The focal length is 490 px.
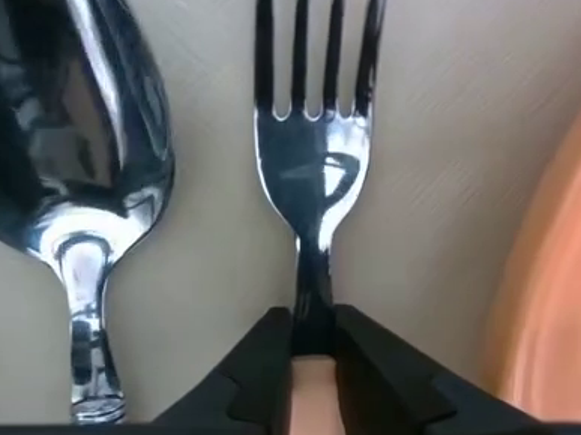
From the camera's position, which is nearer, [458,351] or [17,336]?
[17,336]

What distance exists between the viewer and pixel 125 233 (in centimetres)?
8.9

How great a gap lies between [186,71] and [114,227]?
0.106ft

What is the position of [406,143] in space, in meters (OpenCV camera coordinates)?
(0.024, -0.016, 0.105)

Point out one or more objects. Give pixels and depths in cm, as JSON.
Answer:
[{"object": "fork", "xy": [317, 126], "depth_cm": 9.8}, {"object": "spoon", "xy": [51, 147], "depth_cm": 8.4}]

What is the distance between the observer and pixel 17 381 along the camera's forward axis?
0.094 m

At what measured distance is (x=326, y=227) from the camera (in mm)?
100

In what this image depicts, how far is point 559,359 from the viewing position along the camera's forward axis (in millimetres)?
110

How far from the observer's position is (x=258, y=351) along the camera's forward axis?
0.260 ft

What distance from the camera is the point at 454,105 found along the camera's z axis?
0.348ft

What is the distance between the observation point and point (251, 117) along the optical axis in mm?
97

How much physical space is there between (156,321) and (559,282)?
0.282 ft

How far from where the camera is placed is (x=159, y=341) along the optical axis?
0.100m

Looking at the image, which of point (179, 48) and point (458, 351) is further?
point (458, 351)

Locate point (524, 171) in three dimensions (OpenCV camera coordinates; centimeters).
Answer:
(5.3, -1.0, 11.3)

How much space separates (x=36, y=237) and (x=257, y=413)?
54 millimetres
